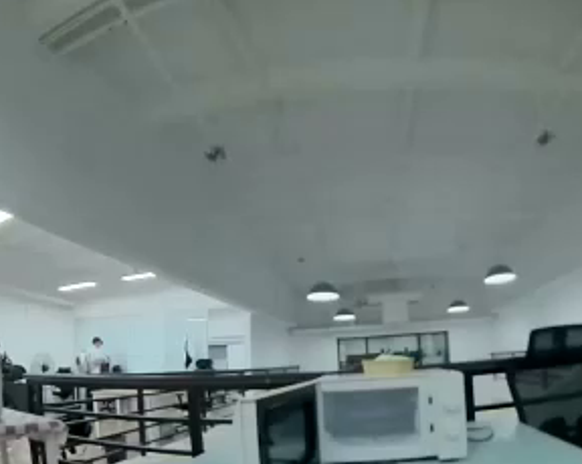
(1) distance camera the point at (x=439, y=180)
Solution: 12.1 ft
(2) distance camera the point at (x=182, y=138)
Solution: 11.3 ft
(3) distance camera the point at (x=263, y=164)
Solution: 12.4 ft
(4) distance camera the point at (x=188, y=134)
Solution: 11.2 ft
